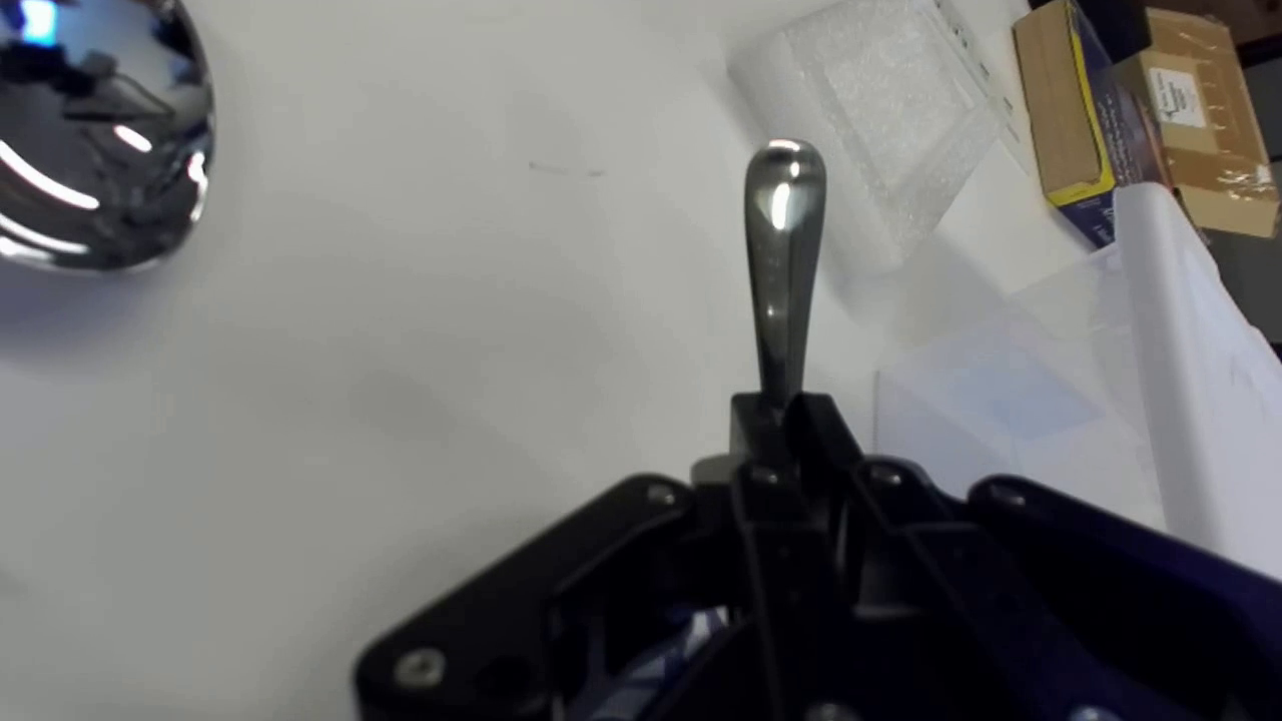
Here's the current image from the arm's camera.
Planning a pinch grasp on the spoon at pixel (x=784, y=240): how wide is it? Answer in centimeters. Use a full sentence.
The spoon at pixel (x=784, y=240) is roughly 1.6cm across.

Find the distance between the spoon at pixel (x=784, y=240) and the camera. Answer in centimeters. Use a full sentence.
The spoon at pixel (x=784, y=240) sits 17.4cm from the camera.

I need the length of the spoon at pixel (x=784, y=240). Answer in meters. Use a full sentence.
The longest side of the spoon at pixel (x=784, y=240) is approximately 0.063m.

